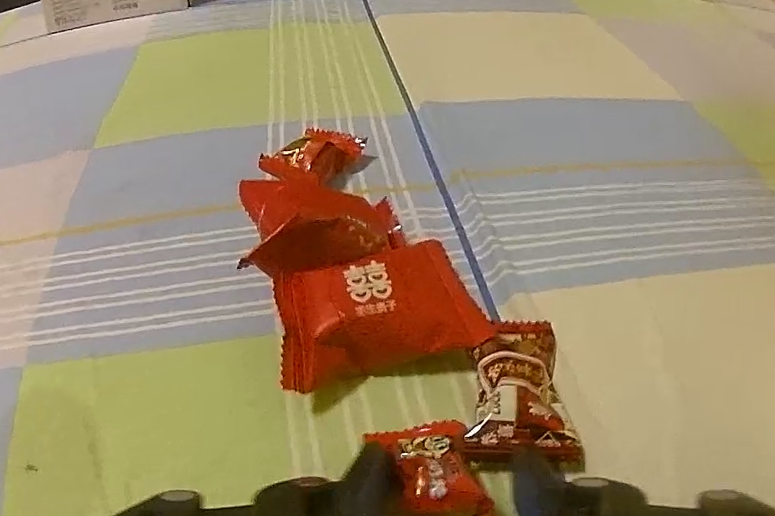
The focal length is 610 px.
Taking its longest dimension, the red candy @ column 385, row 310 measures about 0.06 m.
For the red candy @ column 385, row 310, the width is 0.04 m.
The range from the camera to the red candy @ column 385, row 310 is 0.18 m.
